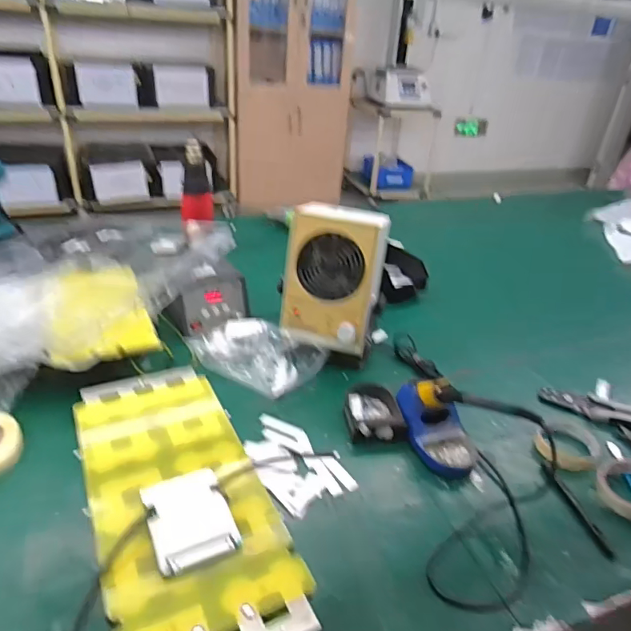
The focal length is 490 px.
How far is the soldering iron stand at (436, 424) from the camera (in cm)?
68.2
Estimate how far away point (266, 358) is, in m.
0.767
